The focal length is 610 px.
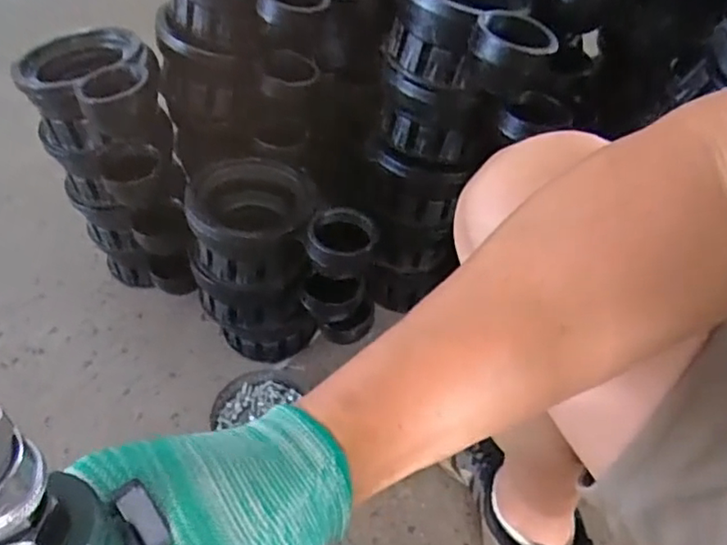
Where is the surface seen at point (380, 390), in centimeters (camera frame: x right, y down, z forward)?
(0.7, 4.8, 25.1)

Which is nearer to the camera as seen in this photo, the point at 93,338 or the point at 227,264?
the point at 227,264

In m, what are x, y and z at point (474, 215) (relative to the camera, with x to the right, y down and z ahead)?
(0.068, -0.035, 0.380)

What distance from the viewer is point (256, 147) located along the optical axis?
28.15 inches

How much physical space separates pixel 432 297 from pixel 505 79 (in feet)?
1.204

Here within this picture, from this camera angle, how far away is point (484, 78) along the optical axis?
578 mm

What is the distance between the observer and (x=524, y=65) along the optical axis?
55.6cm

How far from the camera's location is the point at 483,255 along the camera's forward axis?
28.6 centimetres

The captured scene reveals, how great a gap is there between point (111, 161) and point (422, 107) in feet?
1.187

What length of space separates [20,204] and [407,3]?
2.572 ft

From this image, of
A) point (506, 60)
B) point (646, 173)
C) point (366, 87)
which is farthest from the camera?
point (366, 87)

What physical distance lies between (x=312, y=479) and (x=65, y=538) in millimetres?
96

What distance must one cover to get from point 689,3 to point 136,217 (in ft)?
2.185

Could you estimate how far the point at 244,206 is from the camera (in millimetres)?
740

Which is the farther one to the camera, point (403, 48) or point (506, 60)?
point (403, 48)

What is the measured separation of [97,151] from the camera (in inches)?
27.20

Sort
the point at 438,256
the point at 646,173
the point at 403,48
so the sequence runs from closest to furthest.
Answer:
the point at 646,173 < the point at 403,48 < the point at 438,256

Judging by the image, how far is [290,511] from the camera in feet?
0.729

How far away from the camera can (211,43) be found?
0.689m

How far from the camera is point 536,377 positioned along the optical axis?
0.267 m

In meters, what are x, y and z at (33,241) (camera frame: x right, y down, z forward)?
(-0.548, -0.052, 0.999)

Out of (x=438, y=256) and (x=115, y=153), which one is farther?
(x=438, y=256)

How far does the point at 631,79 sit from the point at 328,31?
14.68 inches
